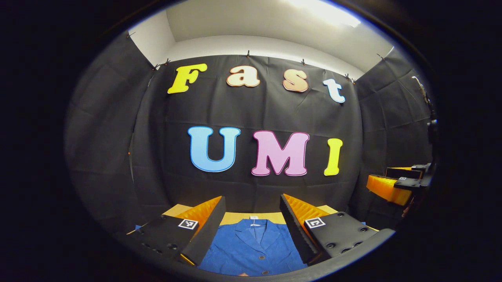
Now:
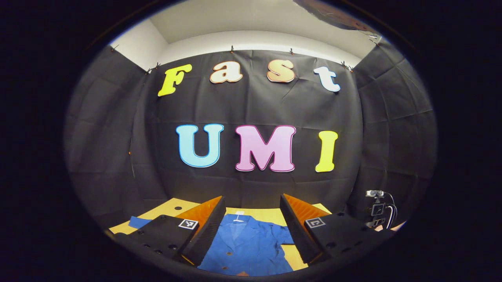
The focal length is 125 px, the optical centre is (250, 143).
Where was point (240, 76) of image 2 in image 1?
[257, 81]
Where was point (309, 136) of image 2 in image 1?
[319, 142]
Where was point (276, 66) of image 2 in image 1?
[291, 76]
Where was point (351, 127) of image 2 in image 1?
[353, 135]
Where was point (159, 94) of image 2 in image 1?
[169, 91]
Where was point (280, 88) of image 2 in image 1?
[295, 97]
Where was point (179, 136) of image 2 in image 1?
[191, 138]
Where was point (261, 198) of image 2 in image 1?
[274, 202]
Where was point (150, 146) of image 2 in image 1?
[154, 146]
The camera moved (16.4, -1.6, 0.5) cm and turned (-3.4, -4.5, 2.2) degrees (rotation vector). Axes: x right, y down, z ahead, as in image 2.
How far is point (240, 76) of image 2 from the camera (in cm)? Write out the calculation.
In image 1: (257, 81)
Lens distortion: too large to triangulate
Depth by eye ≈ 76.6 cm
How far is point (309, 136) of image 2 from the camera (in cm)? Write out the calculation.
In image 1: (319, 142)
Lens distortion: too large to triangulate
Depth by eye ≈ 71.8 cm
